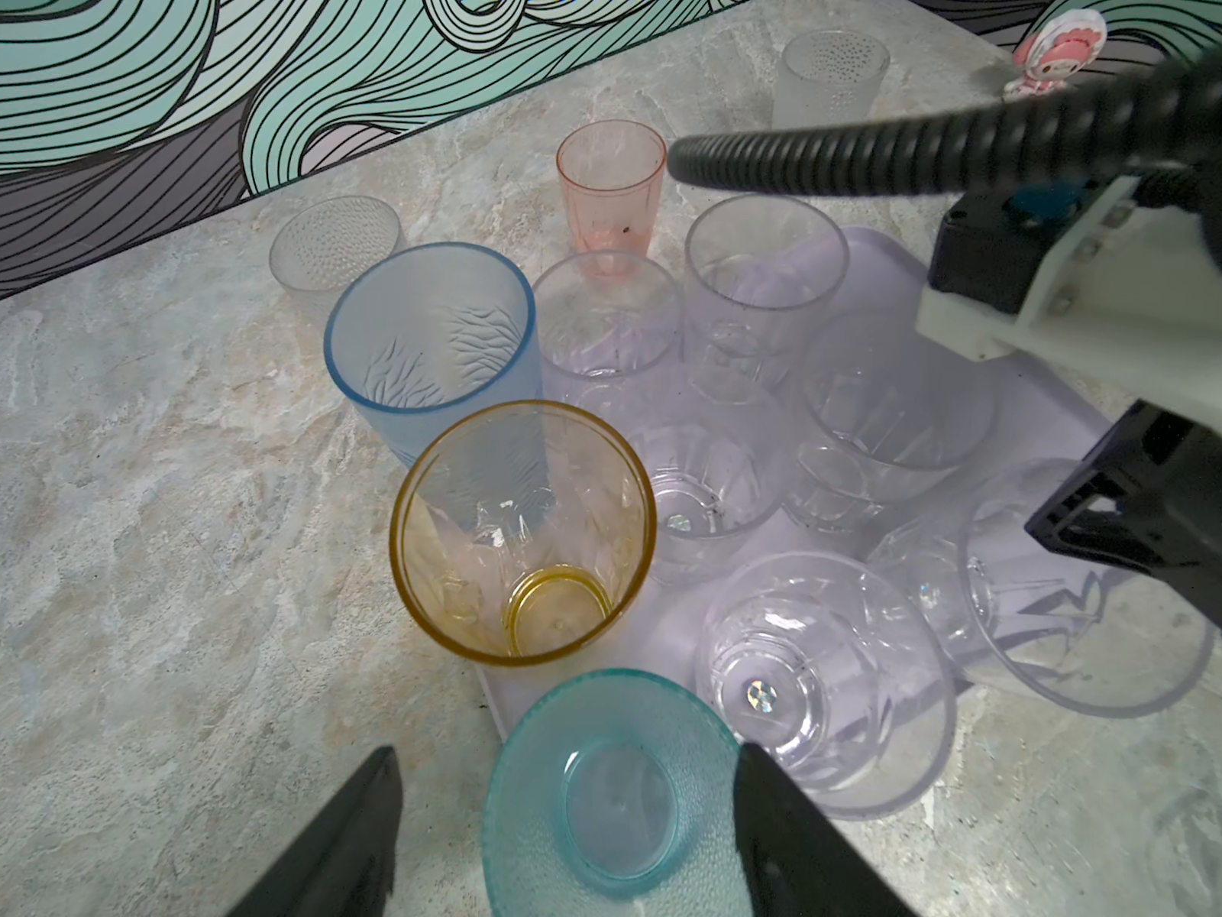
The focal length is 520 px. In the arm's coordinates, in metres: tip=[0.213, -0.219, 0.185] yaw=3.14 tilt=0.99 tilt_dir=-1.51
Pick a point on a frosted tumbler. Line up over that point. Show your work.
Frosted tumbler: at (432, 354)
Going straight down, the gripper lands at: (582, 776)
Gap right in the picture ≈ -0.070 m
Gap up in the picture ≈ 0.170 m
Picture right, in the arm's axes = (cos(yaw), sin(yaw)) = (cos(3.14), sin(3.14)) = (-1.000, 0.002)
Picture up, in the arm's axes = (-sin(yaw), cos(yaw)) = (-0.002, -1.000)
Move = gap right × picture right + gap up × picture up = -0.070 × (-1.000, 0.002) + 0.170 × (-0.002, -1.000) = (0.070, -0.170) m
Goal = tip + move = (0.213, -0.219) + (0.070, -0.170) = (0.283, -0.389) m
Distance to move = √(0.070² + (-0.170)²) = 0.184 m
Lined up before moving (within 0.02 m)? 0.184 ≥ 0.02, so no
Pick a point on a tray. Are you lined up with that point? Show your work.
Tray: at (1053, 406)
Going straight down, the gripper lands at: (582, 776)
Gap right in the picture ≈ 0.289 m
Gap up in the picture ≈ 0.184 m
Picture right, in the arm's axes = (cos(yaw), sin(yaw)) = (cos(3.14), sin(3.14)) = (-1.000, 0.002)
Picture up, in the arm's axes = (-sin(yaw), cos(yaw)) = (-0.002, -1.000)
Move = gap right × picture right + gap up × picture up = 0.289 × (-1.000, 0.002) + 0.184 × (-0.002, -1.000) = (-0.289, -0.183) m
Goal = tip + move = (0.213, -0.219) + (-0.289, -0.183) = (-0.076, -0.402) m
Distance to move = √((-0.289)² + (-0.183)²) = 0.342 m
Lined up (within 0.02 m)? 0.342 ≥ 0.02, so no
